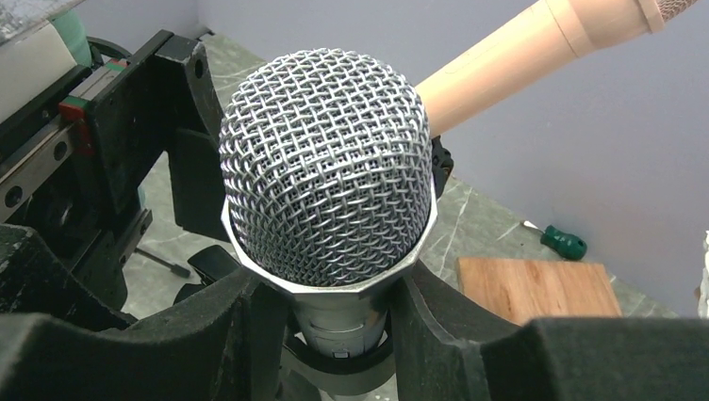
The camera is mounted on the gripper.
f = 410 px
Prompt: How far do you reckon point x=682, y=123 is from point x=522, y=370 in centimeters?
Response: Between point x=682, y=123 and point x=522, y=370, the distance is 52.5 cm.

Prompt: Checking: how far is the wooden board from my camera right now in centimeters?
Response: Relative to the camera, the wooden board sits at a depth of 54.7 cm.

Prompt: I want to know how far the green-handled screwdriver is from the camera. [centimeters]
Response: Relative to the camera, the green-handled screwdriver sits at a depth of 58.1 cm.

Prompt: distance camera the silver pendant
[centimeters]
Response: I don't see a silver pendant.

